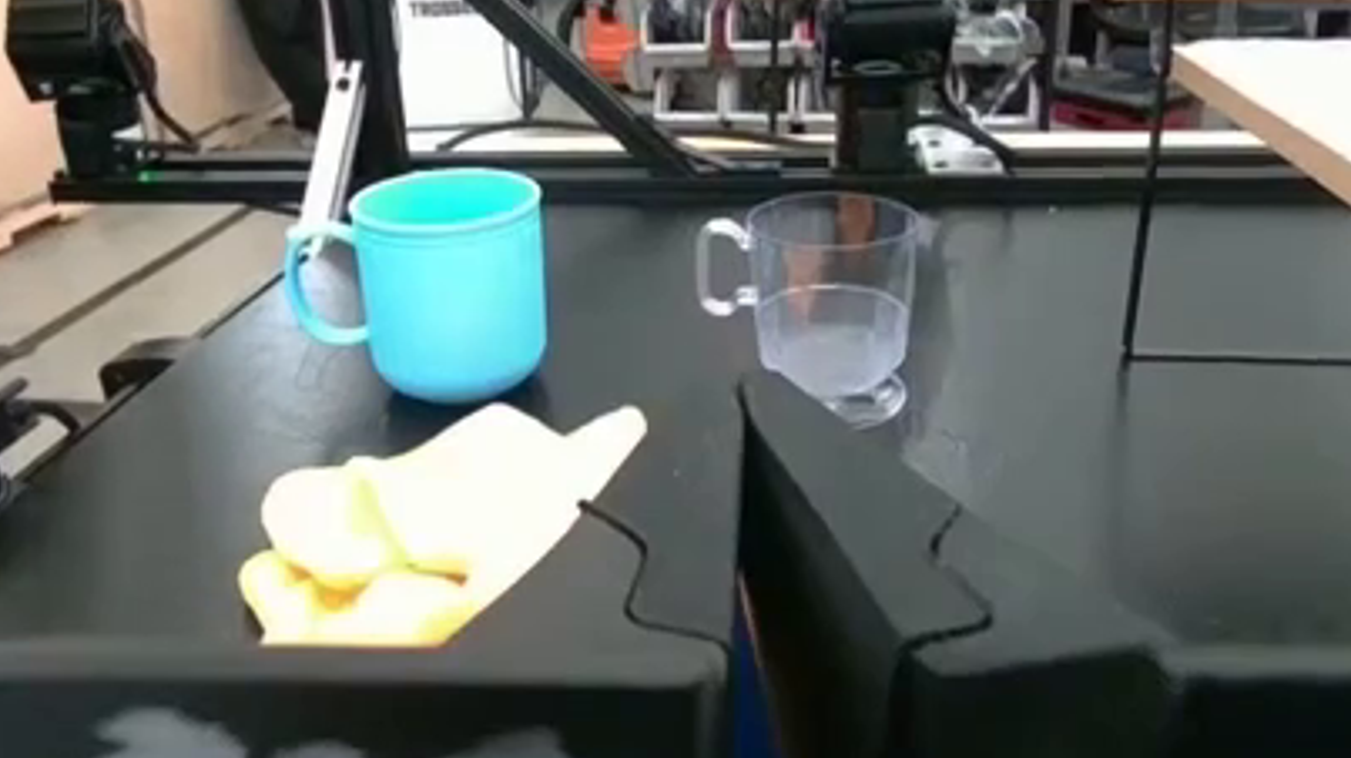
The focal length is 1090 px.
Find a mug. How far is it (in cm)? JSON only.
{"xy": [444, 236], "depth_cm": 47.1}
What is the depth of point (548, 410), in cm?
50.7
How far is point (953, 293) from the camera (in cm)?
60.6
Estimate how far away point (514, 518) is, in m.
0.345
